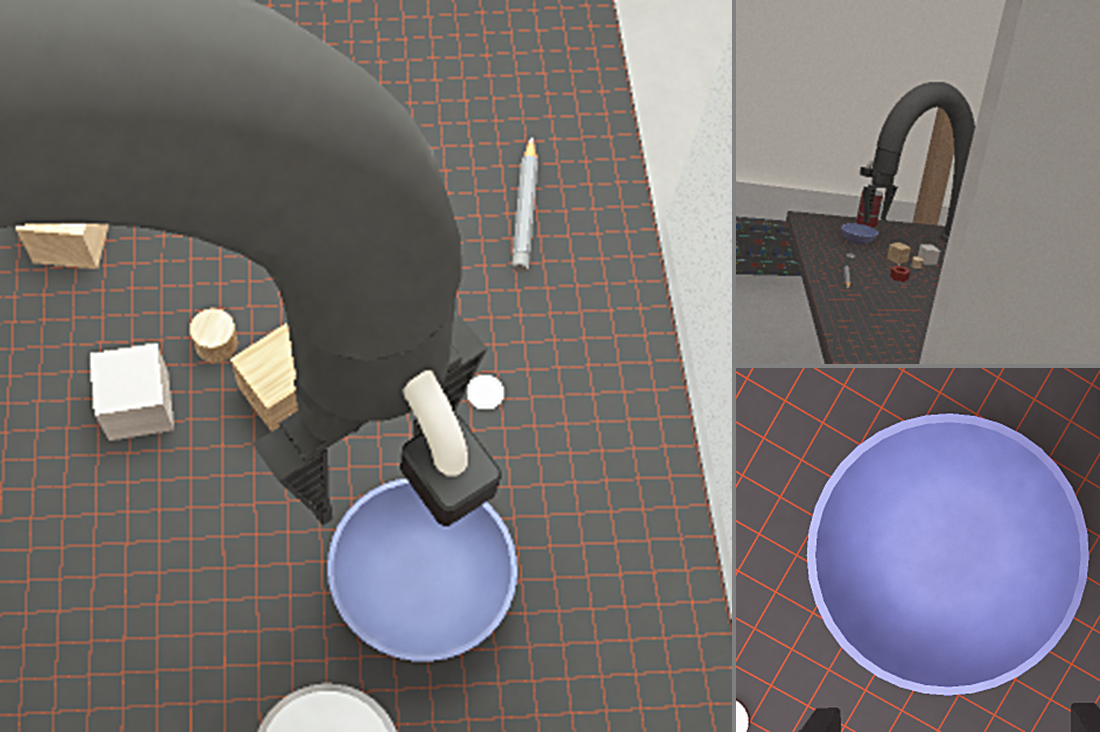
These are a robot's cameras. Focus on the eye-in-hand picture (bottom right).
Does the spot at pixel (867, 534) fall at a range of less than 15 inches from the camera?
yes

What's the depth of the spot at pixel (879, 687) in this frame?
7.2 inches

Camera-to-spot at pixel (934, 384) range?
6.9 inches

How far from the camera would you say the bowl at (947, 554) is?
6.9 inches

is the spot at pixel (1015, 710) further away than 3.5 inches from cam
yes

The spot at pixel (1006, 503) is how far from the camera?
6.7 inches

